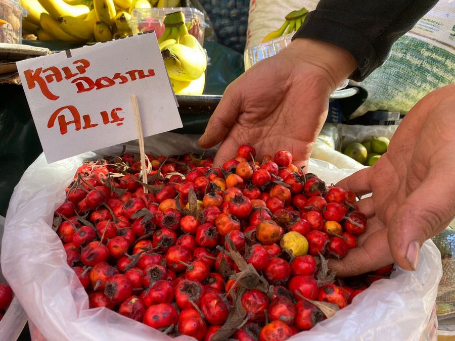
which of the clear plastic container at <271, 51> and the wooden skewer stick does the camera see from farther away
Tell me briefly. the clear plastic container
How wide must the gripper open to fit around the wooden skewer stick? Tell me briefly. Approximately 0.4 centimeters.
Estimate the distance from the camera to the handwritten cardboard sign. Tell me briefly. Looks like 49.3 centimeters.
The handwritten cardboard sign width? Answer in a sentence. I'd say 13.8 centimeters.
